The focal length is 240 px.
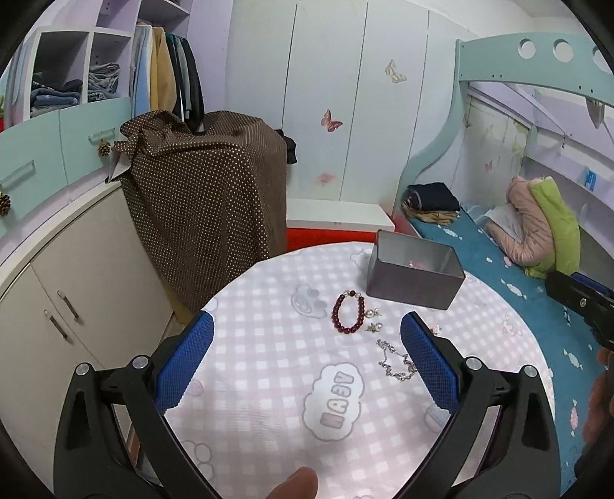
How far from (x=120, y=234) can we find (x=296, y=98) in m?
1.099

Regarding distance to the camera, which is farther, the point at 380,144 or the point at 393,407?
the point at 380,144

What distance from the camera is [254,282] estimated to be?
1.149 feet

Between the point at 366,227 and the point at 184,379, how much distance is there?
122.4cm

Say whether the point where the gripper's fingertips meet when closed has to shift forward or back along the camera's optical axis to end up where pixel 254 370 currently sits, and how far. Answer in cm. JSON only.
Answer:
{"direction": "forward", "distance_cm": 10.0}

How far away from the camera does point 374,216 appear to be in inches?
51.94

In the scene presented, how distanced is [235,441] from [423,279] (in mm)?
306

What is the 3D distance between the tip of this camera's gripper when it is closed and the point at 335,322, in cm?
18.1

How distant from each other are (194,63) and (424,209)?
1474 mm

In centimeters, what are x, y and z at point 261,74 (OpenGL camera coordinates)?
(-25.7, 95.1, -102.7)

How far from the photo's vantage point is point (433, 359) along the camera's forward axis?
0.073 meters

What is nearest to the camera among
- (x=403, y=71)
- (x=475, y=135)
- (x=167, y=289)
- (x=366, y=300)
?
(x=366, y=300)

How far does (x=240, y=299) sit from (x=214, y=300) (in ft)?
0.124

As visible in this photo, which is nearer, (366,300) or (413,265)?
(366,300)

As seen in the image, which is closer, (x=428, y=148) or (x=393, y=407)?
(x=393, y=407)

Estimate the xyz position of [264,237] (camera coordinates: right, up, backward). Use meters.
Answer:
(-0.128, 0.029, -0.702)

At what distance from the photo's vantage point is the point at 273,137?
870 mm

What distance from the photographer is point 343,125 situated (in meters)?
1.217

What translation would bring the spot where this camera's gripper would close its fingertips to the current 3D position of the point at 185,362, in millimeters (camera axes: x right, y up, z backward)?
(-48, -11, 54)

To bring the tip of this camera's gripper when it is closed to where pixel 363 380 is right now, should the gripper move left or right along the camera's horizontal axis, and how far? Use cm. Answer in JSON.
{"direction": "right", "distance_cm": 6.3}

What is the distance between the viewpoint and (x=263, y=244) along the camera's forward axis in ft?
2.329

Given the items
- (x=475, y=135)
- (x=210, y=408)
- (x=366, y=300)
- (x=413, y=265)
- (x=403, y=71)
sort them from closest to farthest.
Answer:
(x=210, y=408)
(x=366, y=300)
(x=413, y=265)
(x=403, y=71)
(x=475, y=135)

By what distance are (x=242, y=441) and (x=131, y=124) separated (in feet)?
3.141

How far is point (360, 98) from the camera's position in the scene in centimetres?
112.3

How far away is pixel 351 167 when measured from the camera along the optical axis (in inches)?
53.56

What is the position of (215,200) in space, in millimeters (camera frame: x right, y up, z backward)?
(-268, 134, -641)

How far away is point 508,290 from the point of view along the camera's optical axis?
2.515ft
